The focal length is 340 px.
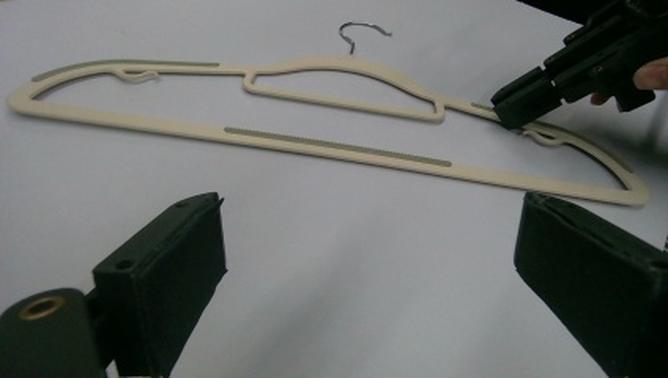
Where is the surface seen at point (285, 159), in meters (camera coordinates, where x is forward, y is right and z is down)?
(0.213, -0.030, -0.018)

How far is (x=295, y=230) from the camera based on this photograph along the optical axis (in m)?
0.180

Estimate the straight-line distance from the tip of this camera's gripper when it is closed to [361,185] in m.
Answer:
0.094

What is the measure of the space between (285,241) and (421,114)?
0.488 ft

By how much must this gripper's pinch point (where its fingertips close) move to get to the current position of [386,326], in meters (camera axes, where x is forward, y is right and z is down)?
(0.040, 0.014, 0.054)

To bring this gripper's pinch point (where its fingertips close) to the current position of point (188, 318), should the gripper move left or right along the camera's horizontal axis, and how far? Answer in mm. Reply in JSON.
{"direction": "left", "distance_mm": 42}

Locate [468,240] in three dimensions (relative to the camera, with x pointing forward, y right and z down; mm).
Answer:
(190, 75, 28)

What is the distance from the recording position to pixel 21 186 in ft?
0.579

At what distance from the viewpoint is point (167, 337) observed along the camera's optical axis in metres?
0.068

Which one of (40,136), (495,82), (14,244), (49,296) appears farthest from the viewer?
(495,82)

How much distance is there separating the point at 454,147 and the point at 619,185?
0.118 metres

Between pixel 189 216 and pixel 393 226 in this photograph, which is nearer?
pixel 189 216

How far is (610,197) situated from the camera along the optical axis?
8.81 inches

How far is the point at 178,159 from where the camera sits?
0.662 feet

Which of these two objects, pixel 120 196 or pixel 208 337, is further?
pixel 120 196

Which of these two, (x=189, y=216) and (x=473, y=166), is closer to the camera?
(x=189, y=216)

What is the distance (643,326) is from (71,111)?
0.281 metres

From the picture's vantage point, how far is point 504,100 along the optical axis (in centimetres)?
25.6

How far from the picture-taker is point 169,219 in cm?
7.8

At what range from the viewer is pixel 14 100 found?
8.49 inches

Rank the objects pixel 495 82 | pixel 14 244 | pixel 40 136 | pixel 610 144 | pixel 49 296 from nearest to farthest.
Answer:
1. pixel 49 296
2. pixel 14 244
3. pixel 40 136
4. pixel 610 144
5. pixel 495 82

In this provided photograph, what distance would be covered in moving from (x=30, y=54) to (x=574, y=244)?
1.132 feet

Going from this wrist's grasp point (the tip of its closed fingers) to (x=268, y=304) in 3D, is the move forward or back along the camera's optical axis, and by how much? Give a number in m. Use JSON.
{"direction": "forward", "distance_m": 0.040}

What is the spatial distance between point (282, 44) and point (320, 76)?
57mm

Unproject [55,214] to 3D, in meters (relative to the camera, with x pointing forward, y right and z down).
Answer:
(0.168, -0.139, 0.013)

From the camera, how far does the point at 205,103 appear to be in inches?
9.40

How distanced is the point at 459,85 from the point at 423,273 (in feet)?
0.630
